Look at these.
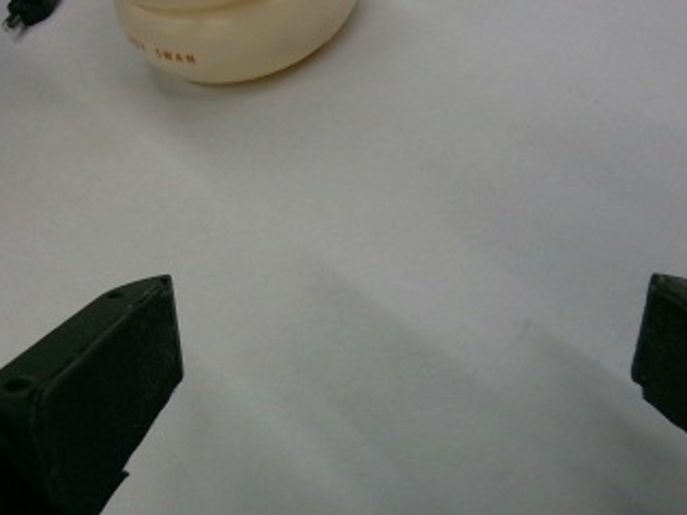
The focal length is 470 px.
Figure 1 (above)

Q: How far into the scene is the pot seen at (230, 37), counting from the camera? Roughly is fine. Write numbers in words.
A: seventeen centimetres
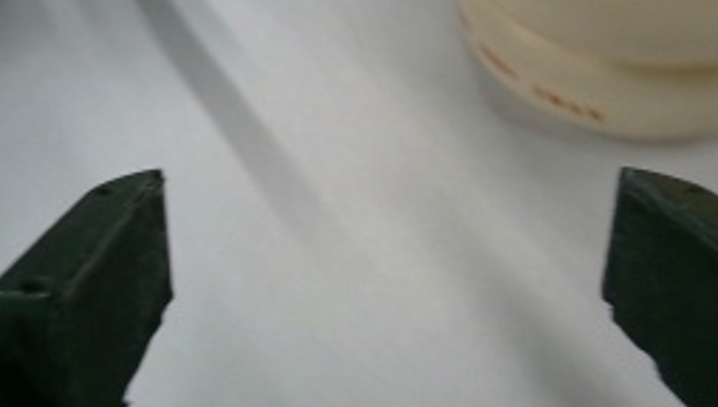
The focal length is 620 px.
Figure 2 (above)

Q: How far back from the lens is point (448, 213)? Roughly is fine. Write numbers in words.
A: seventeen centimetres
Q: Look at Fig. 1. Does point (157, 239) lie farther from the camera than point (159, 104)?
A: no
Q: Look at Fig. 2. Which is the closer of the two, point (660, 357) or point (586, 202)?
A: point (660, 357)
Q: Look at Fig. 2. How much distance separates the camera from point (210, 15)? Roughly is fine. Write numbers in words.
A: twenty-two centimetres
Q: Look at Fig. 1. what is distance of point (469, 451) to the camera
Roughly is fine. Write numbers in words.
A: eleven centimetres
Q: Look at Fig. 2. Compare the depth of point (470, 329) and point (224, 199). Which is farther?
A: point (224, 199)
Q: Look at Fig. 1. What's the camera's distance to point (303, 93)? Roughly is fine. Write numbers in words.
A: eighteen centimetres
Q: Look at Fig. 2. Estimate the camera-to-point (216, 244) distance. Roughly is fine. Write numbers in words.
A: eighteen centimetres
